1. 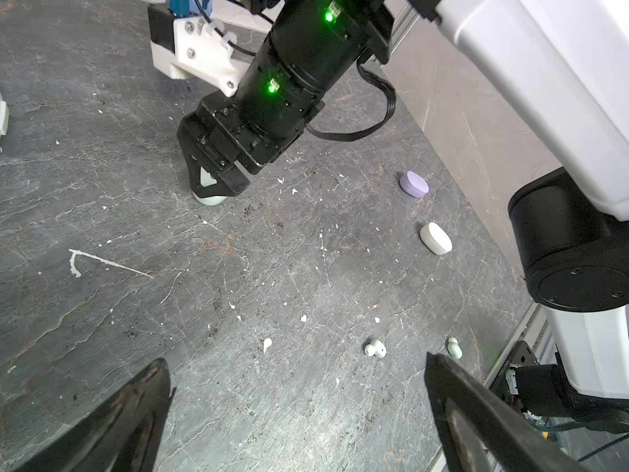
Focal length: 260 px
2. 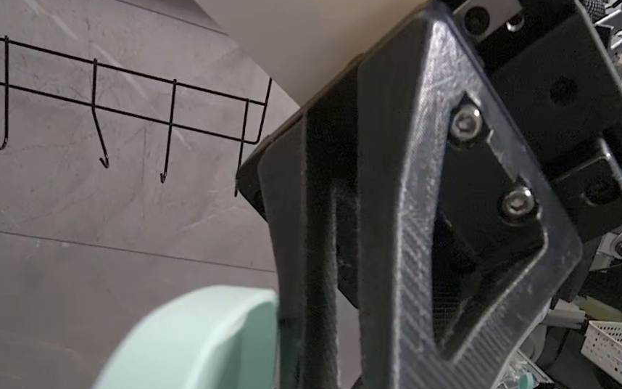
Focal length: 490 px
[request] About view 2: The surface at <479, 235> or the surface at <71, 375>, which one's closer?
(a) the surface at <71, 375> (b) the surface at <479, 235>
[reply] (b) the surface at <479, 235>
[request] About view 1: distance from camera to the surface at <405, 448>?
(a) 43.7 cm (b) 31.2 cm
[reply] (b) 31.2 cm
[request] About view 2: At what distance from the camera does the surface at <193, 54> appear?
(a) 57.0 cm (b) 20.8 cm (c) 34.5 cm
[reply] (a) 57.0 cm
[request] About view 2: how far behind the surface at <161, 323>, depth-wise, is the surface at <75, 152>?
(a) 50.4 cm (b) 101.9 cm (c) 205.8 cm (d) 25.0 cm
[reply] (a) 50.4 cm
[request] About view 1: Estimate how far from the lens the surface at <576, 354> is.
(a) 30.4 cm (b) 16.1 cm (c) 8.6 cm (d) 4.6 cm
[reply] (a) 30.4 cm
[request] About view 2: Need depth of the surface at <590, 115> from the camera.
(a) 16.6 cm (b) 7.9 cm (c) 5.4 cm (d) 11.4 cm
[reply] (d) 11.4 cm
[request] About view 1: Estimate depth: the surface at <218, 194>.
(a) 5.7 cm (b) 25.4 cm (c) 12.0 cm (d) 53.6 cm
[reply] (b) 25.4 cm
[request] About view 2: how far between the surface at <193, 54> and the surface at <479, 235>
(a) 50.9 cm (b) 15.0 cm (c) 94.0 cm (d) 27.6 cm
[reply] (a) 50.9 cm
